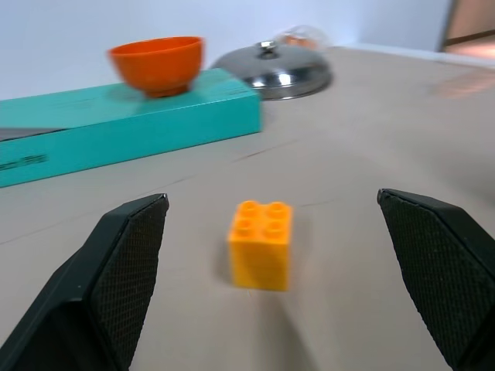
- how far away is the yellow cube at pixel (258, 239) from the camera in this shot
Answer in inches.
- The yellow cube at pixel (258, 239) is at a depth of 5.9 inches.
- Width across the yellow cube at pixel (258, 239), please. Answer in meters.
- From the image, the width of the yellow cube at pixel (258, 239) is estimated at 0.030 meters.
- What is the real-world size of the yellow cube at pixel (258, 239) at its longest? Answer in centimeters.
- At full length, the yellow cube at pixel (258, 239) measures close to 4.6 centimeters.
